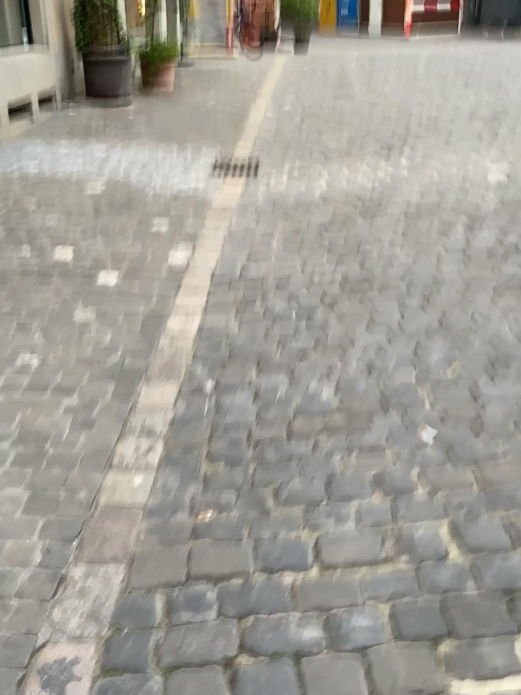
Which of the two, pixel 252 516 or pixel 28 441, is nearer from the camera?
pixel 252 516

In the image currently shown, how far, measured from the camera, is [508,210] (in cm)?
444

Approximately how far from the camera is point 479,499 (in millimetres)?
2160

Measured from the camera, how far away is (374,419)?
256cm

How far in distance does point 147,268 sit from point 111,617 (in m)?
2.32

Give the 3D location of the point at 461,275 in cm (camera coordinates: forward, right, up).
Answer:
(362, 94, 34)

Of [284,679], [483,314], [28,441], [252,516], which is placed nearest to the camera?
[284,679]

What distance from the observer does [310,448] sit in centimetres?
244

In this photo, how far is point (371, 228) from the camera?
430cm

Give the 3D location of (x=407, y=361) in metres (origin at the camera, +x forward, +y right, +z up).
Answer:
(2.89, 0.55, -0.05)

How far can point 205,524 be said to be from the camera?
7.10 feet

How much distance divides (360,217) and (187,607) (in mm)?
3050

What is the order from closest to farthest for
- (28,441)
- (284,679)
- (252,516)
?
(284,679) → (252,516) → (28,441)

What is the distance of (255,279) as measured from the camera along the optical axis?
373 centimetres

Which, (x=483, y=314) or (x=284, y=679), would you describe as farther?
(x=483, y=314)

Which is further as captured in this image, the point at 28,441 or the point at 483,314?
the point at 483,314

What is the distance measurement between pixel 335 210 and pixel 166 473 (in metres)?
2.66

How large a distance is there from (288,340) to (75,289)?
44.9 inches

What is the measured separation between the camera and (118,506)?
224cm

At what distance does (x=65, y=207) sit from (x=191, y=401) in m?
2.47

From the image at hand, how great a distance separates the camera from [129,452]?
2.49 meters

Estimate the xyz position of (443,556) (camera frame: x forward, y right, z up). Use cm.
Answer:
(197, 47, -54)

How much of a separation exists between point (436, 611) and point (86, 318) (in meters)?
2.07
